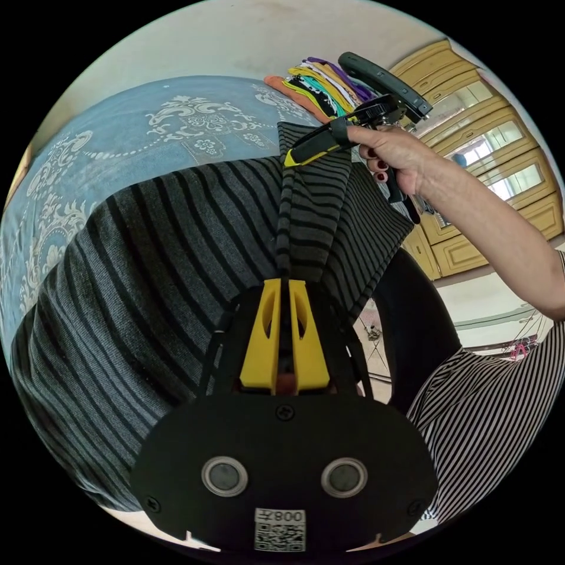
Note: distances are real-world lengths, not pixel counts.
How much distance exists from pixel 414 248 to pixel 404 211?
1.19m

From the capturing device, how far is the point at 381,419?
0.132ft

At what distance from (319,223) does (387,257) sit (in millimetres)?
220

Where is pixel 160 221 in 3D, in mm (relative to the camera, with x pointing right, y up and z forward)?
(-125, 63, 137)

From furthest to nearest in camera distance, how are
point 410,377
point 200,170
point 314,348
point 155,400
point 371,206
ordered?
point 371,206, point 410,377, point 200,170, point 155,400, point 314,348

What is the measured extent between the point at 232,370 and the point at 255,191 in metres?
0.22

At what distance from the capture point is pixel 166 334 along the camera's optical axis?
0.13m

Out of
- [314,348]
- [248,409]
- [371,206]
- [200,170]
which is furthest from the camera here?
[371,206]

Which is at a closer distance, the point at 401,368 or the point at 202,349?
the point at 202,349

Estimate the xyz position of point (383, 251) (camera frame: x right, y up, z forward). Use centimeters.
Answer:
(23.1, 7.2, 33.8)

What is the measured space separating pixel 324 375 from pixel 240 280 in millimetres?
146

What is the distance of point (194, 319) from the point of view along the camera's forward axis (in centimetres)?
15.0

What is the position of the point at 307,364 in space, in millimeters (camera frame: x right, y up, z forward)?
(11, -36, 67)

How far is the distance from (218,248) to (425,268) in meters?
1.99

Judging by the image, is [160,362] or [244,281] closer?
[160,362]

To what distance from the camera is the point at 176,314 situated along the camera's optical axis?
0.14m

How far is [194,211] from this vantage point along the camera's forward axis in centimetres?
16.5

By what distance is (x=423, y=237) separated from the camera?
1216mm

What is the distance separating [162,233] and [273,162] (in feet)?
0.70

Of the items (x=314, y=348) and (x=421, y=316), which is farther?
(x=421, y=316)

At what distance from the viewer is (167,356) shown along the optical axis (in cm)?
12.8

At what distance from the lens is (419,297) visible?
0.34 meters

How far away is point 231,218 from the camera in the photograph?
190mm
